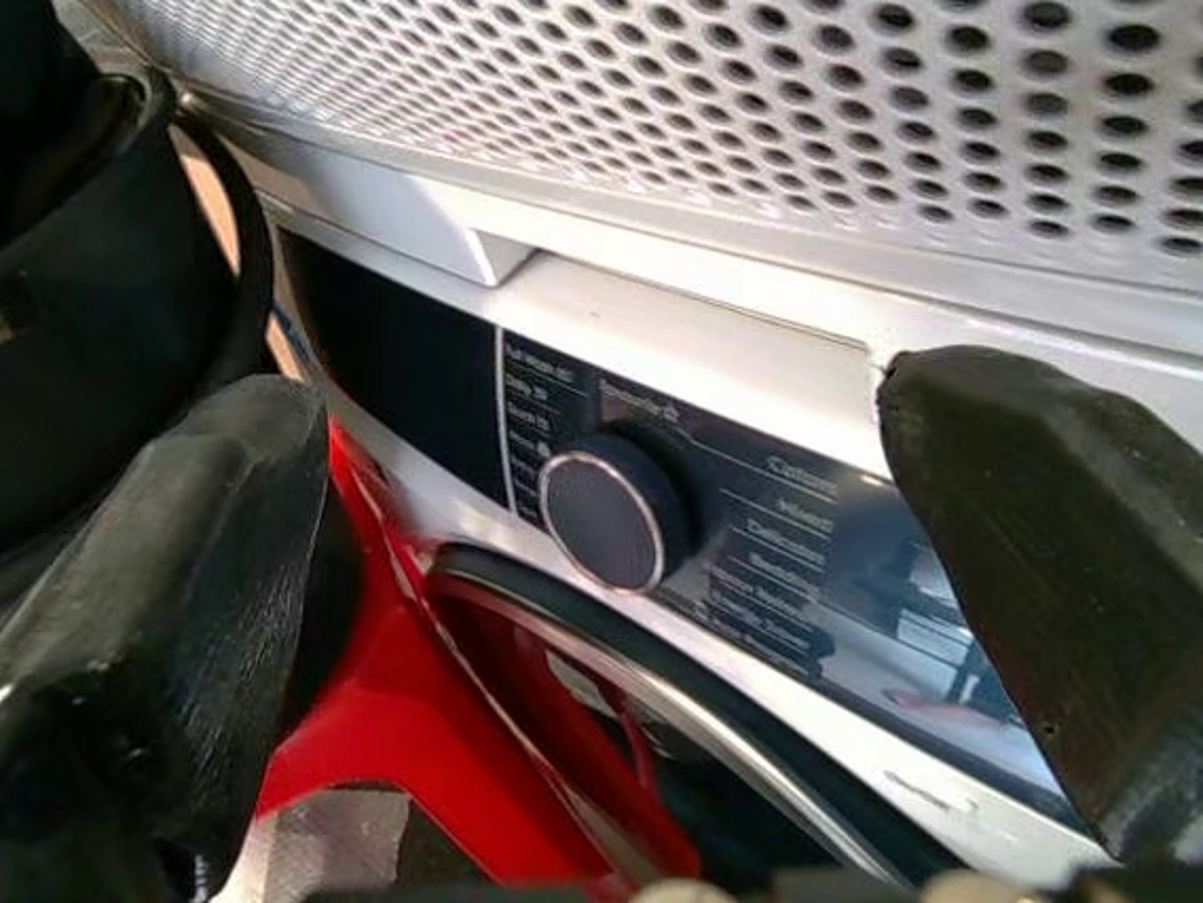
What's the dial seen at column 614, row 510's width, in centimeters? 4.6 centimeters
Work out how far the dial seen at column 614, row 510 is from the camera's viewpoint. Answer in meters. 0.243 meters
